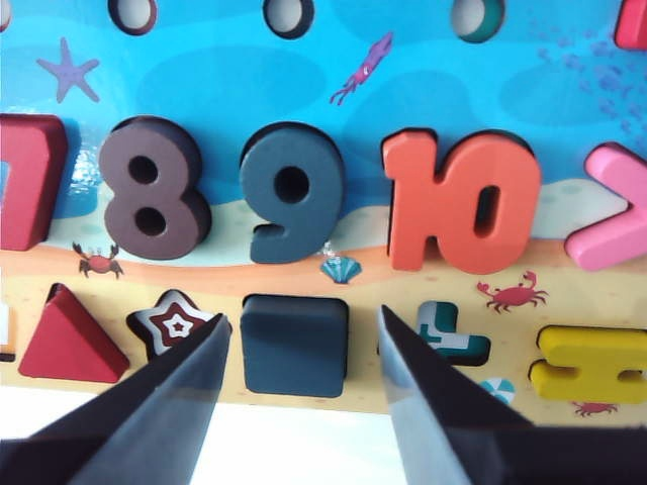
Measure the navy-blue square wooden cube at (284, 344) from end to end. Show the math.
Real size ≈ 3.4 cm
Endpoints: (242, 342), (346, 348)
Size in pixels = √((346 − 242)² + (348 − 342)²) = 104 px
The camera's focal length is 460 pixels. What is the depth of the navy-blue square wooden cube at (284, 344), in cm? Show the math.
Depth = focal length × real size / size in pixels = 460 × 3.4 / 104 = 15.0 cm
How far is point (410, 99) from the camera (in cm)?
12.3
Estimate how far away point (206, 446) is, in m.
0.181
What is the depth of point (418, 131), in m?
0.126
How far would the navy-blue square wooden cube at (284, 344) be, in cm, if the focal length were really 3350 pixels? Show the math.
Depth = focal length × real size / size in pixels = 3350 × 3.4 / 104 = 109.5 cm
